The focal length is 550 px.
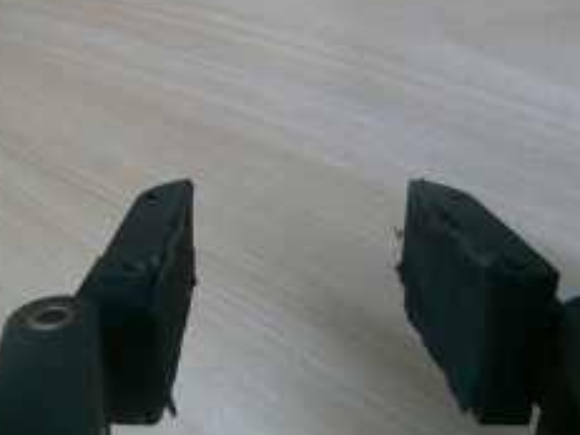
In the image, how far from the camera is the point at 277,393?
146 mm

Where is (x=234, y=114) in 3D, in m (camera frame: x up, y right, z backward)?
(0.034, -0.019, -0.179)

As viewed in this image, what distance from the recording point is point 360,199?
0.513ft

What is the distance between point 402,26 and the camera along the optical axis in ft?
0.560

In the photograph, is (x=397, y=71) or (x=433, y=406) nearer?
(x=433, y=406)

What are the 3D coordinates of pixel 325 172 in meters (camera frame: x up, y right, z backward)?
(0.014, 0.010, -0.163)

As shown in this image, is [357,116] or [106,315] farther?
[357,116]

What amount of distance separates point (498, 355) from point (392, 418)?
2.69 inches

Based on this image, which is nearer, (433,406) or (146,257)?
(146,257)

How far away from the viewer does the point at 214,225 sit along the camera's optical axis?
16.8cm

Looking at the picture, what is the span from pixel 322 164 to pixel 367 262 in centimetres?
3.3

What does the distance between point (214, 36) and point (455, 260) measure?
0.465 feet

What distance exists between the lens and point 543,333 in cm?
7.4

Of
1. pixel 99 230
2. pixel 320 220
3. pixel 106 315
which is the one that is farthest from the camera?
pixel 99 230

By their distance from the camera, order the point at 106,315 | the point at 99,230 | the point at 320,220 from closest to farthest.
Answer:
1. the point at 106,315
2. the point at 320,220
3. the point at 99,230

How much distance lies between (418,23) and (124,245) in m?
0.129

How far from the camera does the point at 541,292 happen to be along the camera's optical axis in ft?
0.235

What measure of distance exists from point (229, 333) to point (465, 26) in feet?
0.374

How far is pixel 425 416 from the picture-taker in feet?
0.441

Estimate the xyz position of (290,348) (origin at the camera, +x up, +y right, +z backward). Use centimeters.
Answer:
(-3.5, 0.0, -14.9)

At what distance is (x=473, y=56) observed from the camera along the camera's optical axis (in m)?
0.160

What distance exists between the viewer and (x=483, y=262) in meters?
0.074

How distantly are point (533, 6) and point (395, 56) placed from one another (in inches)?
1.61
